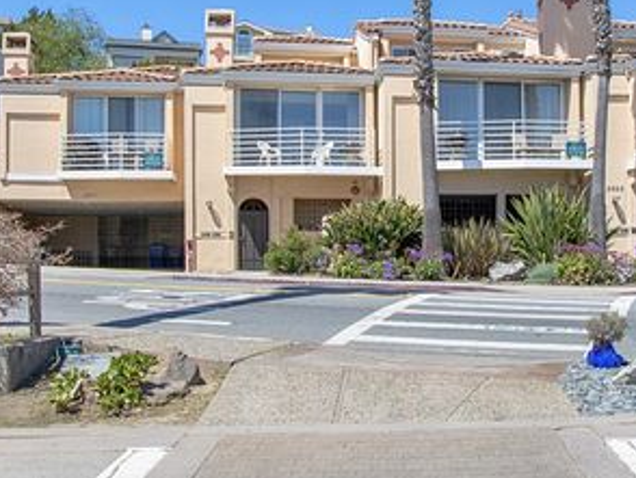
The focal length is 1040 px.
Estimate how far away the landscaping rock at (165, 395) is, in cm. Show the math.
Endpoints: (146, 399), (190, 386)
Actual span ~ 42.2 cm
Span in the image = sqrt((190 - 146)**2 + (399 - 386)**2) = 46 px
Depth = focal length * actual span / span in the image = 1040 * 42.2 / 46 = 954.1 cm
